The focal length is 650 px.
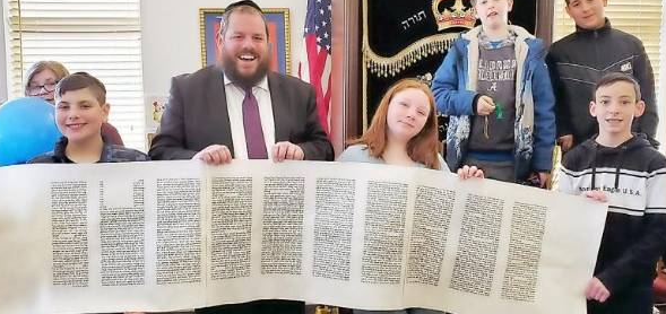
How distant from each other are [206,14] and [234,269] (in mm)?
2269

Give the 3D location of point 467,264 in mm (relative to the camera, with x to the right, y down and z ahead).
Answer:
(437, 350, 2108)

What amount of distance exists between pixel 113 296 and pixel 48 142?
682mm

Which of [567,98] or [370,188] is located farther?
[567,98]

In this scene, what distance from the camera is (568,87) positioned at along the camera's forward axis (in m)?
2.73

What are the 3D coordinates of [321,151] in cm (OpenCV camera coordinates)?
(-4, -2, 222)

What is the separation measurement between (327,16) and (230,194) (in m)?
1.80

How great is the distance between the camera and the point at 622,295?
2.14 metres

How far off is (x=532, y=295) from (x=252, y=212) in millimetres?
942

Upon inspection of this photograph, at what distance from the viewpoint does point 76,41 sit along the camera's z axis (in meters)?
3.94

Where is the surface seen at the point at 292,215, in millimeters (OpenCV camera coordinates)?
(-133, 189, 2110)

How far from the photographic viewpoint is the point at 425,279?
213cm

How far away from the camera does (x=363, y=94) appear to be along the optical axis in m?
2.87

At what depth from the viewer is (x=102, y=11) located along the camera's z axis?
393 cm

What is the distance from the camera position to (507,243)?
2.10 metres

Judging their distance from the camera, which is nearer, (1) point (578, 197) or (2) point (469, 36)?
(1) point (578, 197)

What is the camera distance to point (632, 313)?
6.99 ft

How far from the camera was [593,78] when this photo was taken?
2.69 m

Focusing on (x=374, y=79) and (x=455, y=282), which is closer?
(x=455, y=282)

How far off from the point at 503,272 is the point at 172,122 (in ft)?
3.93

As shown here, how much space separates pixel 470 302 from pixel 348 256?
0.43 metres
